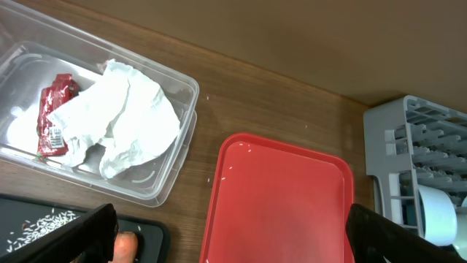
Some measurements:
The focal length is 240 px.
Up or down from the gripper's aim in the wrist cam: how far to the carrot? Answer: Down: 0.216m
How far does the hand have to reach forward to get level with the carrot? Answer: Approximately 0.151m
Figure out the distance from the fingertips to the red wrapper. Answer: Approximately 0.389m
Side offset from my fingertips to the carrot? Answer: Left: 0.150m
